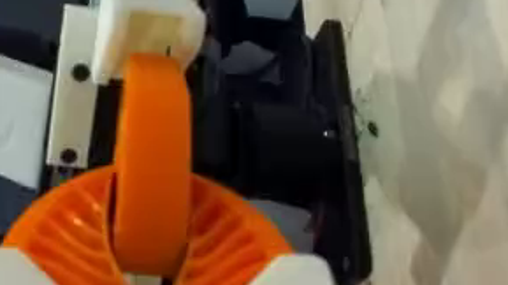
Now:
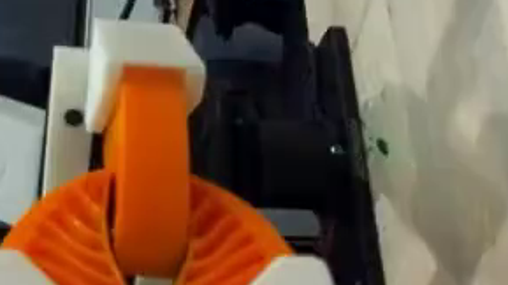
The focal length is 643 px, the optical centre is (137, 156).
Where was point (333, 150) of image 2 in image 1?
[325, 134]
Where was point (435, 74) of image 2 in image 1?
[423, 57]
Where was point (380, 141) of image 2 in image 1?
[371, 125]
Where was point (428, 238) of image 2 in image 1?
[413, 213]
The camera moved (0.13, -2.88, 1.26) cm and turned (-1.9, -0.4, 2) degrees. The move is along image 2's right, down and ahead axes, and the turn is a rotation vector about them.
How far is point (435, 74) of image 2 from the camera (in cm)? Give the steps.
Match in image 1: (423, 57)
Lens distortion: small
Corrected for the turn = (423, 57) rotated by (1.9, 0.4, -2) degrees = (426, 25)
Disparity in y = 25 − 74 = -49 px
Pixels from centre = 25 − 156 = -131 px
Depth = (focal length × move down − pixels from centre × move ahead) / disparity = (643 × (-2.88) − (-131) × 1.26) / (-49) = (-1851.84 − (-165.06)) / (-49) = -1686.78 / (-49) = 34.4 cm
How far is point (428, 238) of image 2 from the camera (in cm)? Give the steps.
Match in image 1: (413, 213)
Lens distortion: small
Corrected for the turn = (413, 213) rotated by (1.9, 0.4, -2) degrees = (419, 182)
Disparity in y = 182 − 238 = -56 px
Pixels from centre = 182 − 156 = 26 px
Depth = (focal length × move down − pixels from centre × move ahead) / disparity = (643 × (-2.88) − 26 × 1.26) / (-56) = (-1851.84 − 32.76) / (-56) = -1884.6 / (-56) = 33.7 cm
